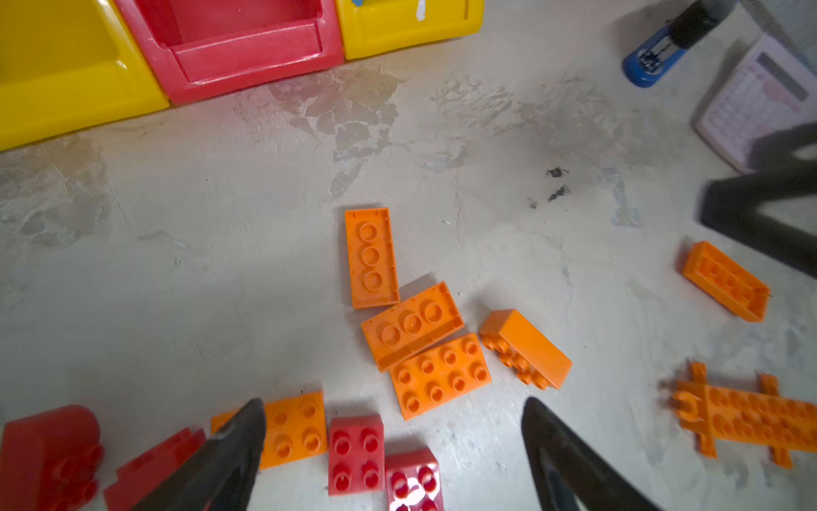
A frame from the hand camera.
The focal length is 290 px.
Input: In the camera view, which way is the orange lego at x=296, y=417 from the orange brick at x=447, y=371: left or right?
Output: left
Input: right or left: where does the red bin at x=217, y=47 have to go to get to the orange brick at x=447, y=371?
Output: right
Input: Will the fingertips go beyond the orange brick at x=447, y=371 if the gripper is pushed forward 5.3 centimetres?
Output: No.
Input: Say the robot moves its gripper 12 centimetres forward in the direction it's pointing. Would the fingertips end up past where they'd be level with the orange lego at x=296, y=417?
Output: Yes.
Input: Which vertical direction in the image leads the gripper away from the orange lego at x=296, y=417?
Output: up
Input: is the orange brick at x=447, y=371 down or up from the red bin at x=217, y=47 in the photo? one word answer
Output: down
